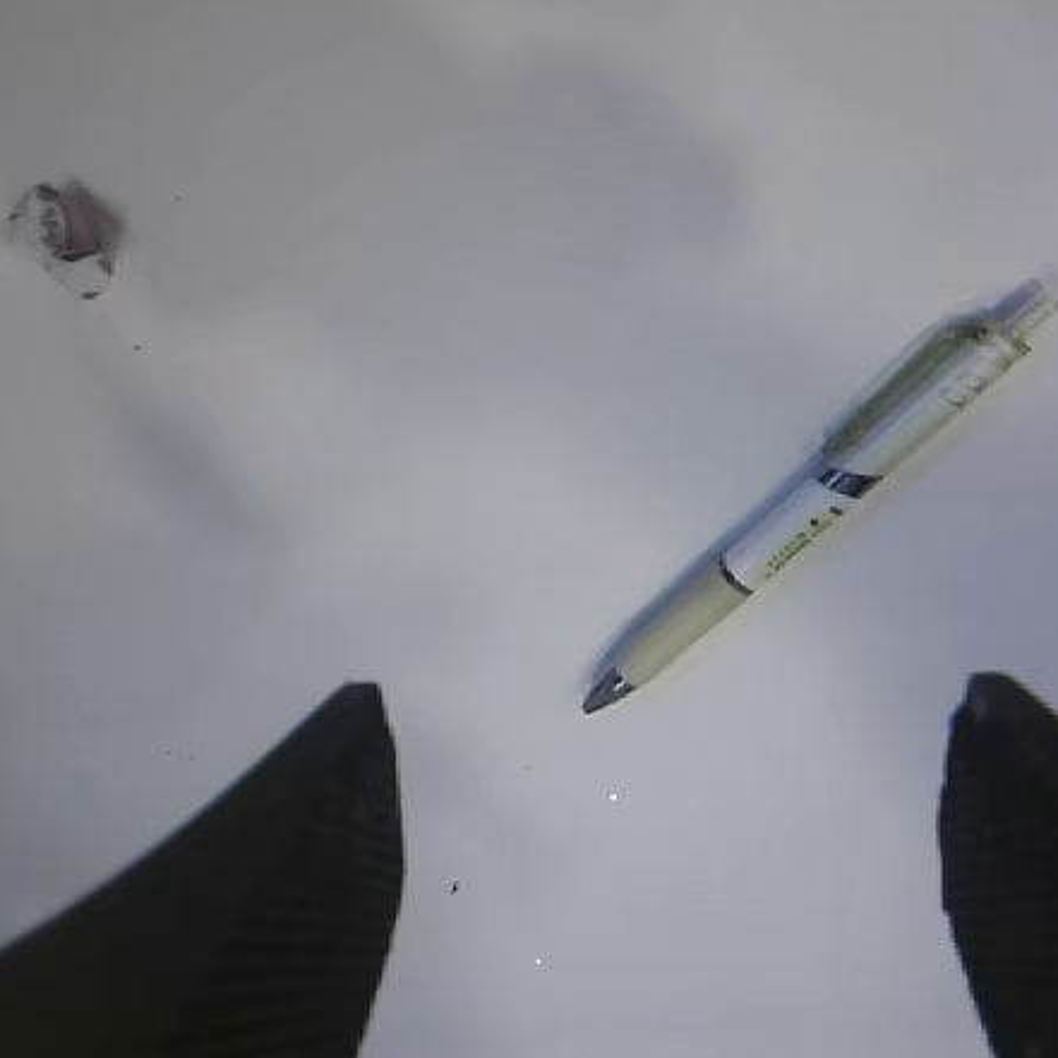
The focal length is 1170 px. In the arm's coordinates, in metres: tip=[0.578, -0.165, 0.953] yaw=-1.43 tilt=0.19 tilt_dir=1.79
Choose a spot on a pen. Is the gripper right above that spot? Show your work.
Pen: pixel (824, 493)
Where the gripper would land: (782, 280)
Error right in the image ≈ 0.013 m
Error up in the image ≈ -0.044 m
Image right, in the arm's axes = (cos(yaw), sin(yaw)) = (cos(-1.43), sin(-1.43)) = (0.140, -0.990)
Image up, in the arm's axes = (-sin(yaw), cos(yaw)) = (0.990, 0.140)
Move = error right × image right + error up × image up = 0.013 × (0.140, -0.990) + (-0.044) × (0.990, 0.140) = (-0.042, -0.019) m
Target = tip + move = (0.578, -0.165) + (-0.042, -0.019) = (0.536, -0.184) m
Distance to move = √((-0.042)² + (-0.019)²) = 0.046 m
Lined up (within 0.02 m)? 0.046 ≥ 0.02, so no
